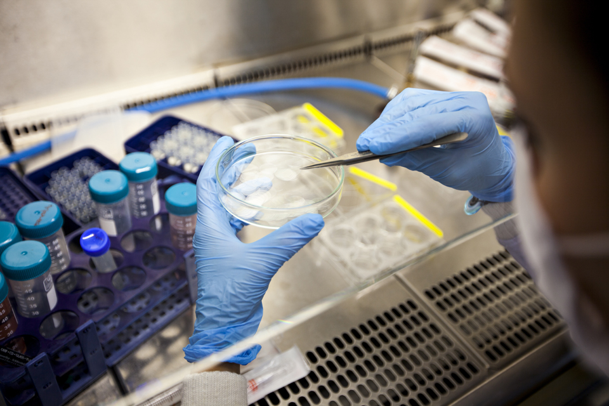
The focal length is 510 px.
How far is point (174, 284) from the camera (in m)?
0.43
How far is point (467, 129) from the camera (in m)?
0.38
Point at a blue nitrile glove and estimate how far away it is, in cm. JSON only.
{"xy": [235, 268], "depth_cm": 35.8}
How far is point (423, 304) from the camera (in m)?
0.44
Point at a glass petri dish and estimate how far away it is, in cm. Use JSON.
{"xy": [276, 180], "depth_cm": 40.2}
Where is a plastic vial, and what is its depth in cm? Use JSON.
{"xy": [45, 231], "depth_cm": 39.7}
